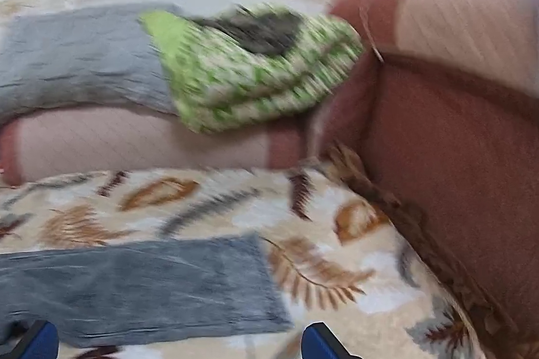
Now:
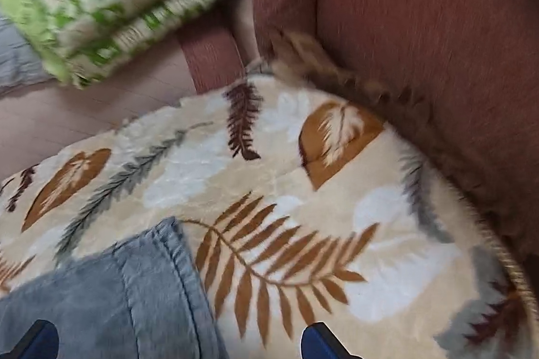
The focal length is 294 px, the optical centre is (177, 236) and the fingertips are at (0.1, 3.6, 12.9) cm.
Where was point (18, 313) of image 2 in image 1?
[133, 258]
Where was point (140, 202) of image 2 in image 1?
[229, 221]
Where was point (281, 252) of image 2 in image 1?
[319, 270]
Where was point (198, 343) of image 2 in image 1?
[272, 300]
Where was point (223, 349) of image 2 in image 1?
[285, 307]
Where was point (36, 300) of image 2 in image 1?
[146, 255]
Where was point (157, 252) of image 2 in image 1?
[245, 249]
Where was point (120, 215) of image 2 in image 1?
[214, 225]
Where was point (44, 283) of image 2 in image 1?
[152, 247]
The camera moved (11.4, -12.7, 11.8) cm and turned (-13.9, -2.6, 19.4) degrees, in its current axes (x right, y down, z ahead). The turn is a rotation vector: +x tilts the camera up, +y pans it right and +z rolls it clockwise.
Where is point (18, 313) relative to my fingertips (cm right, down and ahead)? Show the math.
In image 1: (133, 258)
Lens distortion: too large to triangulate
Estimated depth ≈ 26.8 cm
Right of the camera ≈ -16.6 cm
Down from the camera ≈ 8.0 cm
From the fingertips = (right, down, depth) − fingertips = (-16.6, 8.0, 26.8) − (0.1, 3.6, 12.9) = (-16.7, 4.4, 13.9) cm
Between the fingers? no
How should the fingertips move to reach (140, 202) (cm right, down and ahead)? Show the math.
In image 1: (229, 221)
Lens distortion: small
Without the rotation = (229, 221) rotated by (13.9, 2.6, -19.4) degrees = (225, 128)
Shift in x = 225 − 140 = 85 px
Pixels from centre = 225 − 177 = 48 px
Depth = (focal length × move right − pixels from centre × move ahead) ÷ shift = (294 × 11.4 − 48 × 11.8) ÷ 85 = (3351.6 − 566.4) ÷ 85 = 2785.2 ÷ 85 = 32.8 cm
Right of the camera = (x − centre x) × depth ÷ focal length = (140 − 177) × 32.8 ÷ 294 = -4.1 cm
Down from the camera = (y − centre y) × depth ÷ focal length = (202 − 236) × 32.8 ÷ 294 = -3.8 cm
From the fingertips = (right, down, depth) − fingertips = (-4.1, -3.8, 32.8) − (0.1, 3.6, 12.9) = (-4.2, -7.4, 19.9) cm
Between the fingers? no
